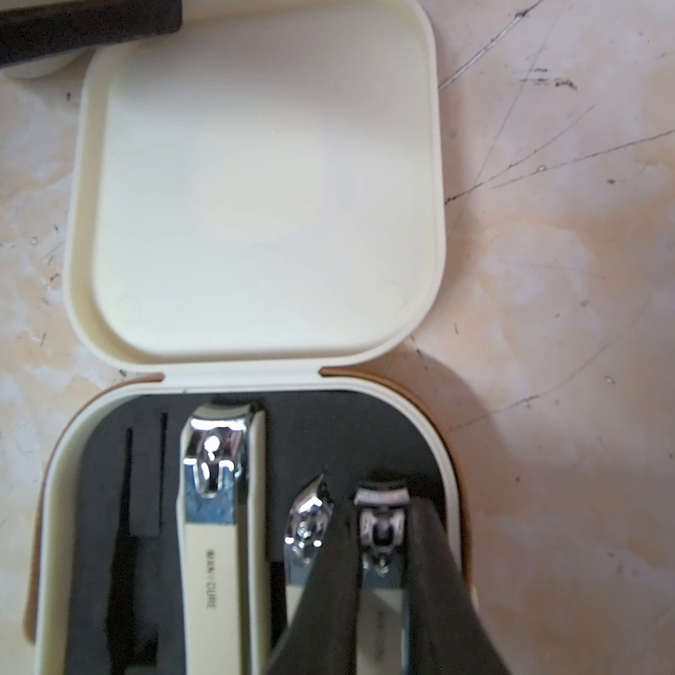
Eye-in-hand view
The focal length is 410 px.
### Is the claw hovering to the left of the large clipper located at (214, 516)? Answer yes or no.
No.

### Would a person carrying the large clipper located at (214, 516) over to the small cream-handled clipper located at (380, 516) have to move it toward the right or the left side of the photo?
Right.

